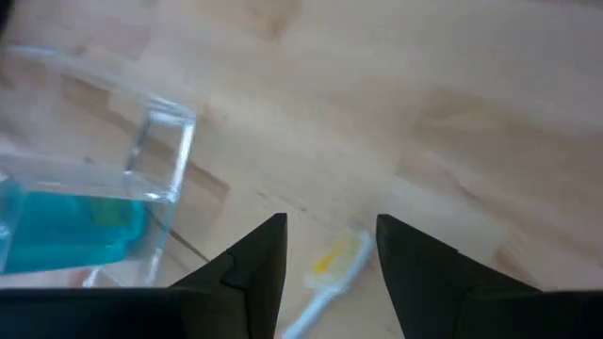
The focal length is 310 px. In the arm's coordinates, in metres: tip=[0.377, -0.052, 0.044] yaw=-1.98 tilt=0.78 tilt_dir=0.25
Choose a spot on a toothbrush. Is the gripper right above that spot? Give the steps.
Toothbrush: at (332, 268)
Spot straight below the gripper: (366, 229)
Error right in the picture: about -0.018 m
Error up in the picture: about -0.017 m
Picture right, in the arm's axes = (cos(yaw), sin(yaw)) = (cos(-1.98), sin(-1.98)) = (-0.398, -0.917)
Picture up, in the arm's axes = (-sin(yaw), cos(yaw)) = (0.917, -0.398)
Move = error right * picture right + error up * picture up = -0.018 * (-0.398, -0.917) + (-0.017) * (0.917, -0.398) = (-0.008, 0.023) m
Target = tip + move = (0.377, -0.052) + (-0.008, 0.023) = (0.369, -0.029) m
Length of the move = sqrt((-0.008)^2 + 0.023^2) = 0.024 m
Lined up (within 0.02 m)? 0.024 >= 0.02, so no
